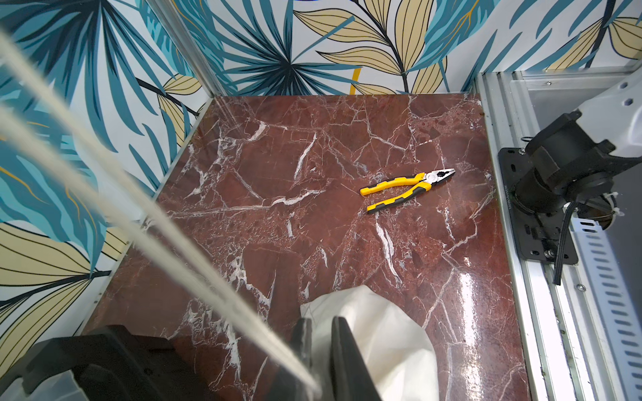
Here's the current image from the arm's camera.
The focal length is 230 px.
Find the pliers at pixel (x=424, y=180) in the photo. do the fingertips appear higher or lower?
Lower
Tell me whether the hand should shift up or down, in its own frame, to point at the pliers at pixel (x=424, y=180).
Down
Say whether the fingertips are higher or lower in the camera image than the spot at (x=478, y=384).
Higher
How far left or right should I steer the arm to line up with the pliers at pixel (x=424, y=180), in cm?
19.4 centimetres to the right
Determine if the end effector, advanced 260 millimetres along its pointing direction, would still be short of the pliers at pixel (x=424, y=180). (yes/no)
Yes
